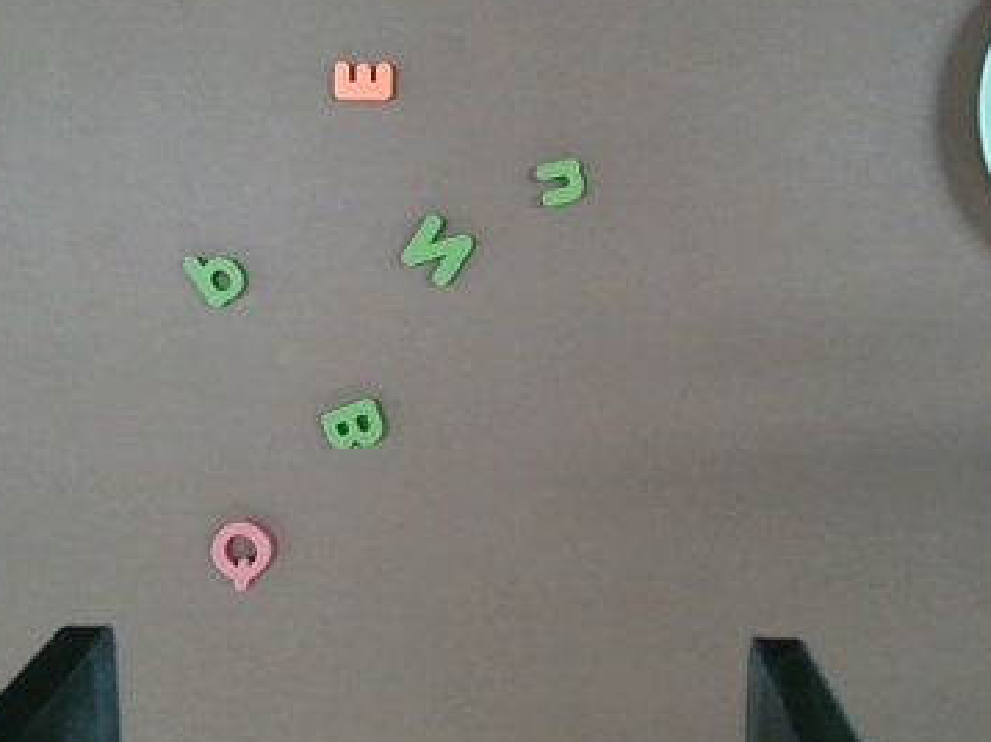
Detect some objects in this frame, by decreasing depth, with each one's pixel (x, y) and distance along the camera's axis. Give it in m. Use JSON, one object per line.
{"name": "green letter", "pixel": [361, 422], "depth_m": 0.604}
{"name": "green letter", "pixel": [220, 281], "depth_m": 0.601}
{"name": "green letter", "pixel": [449, 256], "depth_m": 0.596}
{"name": "green letter", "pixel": [568, 175], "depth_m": 0.596}
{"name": "orange letter", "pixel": [352, 81], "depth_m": 0.593}

